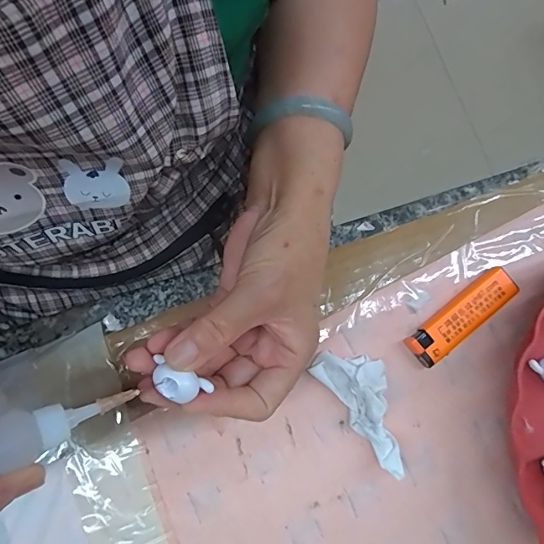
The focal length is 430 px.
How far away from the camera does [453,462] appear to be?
276mm

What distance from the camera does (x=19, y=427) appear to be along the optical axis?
0.17 meters

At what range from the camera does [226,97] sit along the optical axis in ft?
0.73

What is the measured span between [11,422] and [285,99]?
22.1cm

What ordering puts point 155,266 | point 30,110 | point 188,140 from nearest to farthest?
point 30,110 → point 188,140 → point 155,266

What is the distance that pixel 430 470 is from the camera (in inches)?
10.83

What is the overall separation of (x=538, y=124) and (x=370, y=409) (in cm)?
164.1

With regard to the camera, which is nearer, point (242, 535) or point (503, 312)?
point (242, 535)

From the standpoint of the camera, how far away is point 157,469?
0.27 meters

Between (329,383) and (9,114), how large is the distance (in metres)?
0.22

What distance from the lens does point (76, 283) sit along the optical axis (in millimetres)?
334

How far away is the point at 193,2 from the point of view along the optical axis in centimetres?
19.1

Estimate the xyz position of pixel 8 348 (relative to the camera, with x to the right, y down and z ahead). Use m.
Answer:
(-0.174, 0.051, 0.286)

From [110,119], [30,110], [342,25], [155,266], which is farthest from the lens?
[155,266]

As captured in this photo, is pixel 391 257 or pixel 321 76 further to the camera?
pixel 391 257

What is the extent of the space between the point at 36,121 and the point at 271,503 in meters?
0.24

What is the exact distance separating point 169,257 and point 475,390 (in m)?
0.24

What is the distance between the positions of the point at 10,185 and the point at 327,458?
23.6cm

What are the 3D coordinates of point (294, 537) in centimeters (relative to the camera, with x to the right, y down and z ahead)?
(1.4, 16.1, 26.4)

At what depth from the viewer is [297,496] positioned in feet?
0.88

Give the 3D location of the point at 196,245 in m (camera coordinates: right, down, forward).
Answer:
(-0.060, -0.021, 0.349)

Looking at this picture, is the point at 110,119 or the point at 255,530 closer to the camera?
the point at 110,119

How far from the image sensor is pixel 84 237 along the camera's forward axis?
257 mm
